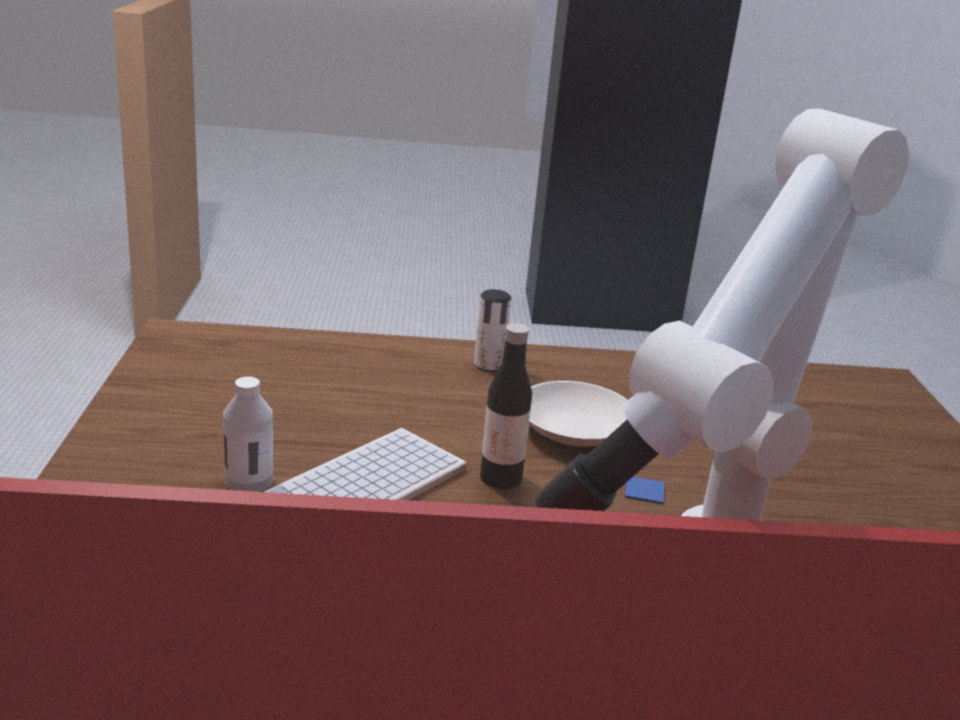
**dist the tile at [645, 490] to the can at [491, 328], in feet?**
Approx. 1.4 feet.

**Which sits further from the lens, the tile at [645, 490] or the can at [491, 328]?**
The can.

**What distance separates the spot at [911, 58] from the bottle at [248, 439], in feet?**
Approx. 13.0 feet.

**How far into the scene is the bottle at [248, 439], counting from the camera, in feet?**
Approx. 4.2 feet.

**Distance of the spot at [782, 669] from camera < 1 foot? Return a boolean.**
False

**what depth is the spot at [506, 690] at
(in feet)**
Approx. 3.1 feet.

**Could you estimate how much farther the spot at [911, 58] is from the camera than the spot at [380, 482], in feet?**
Approx. 9.7 feet.

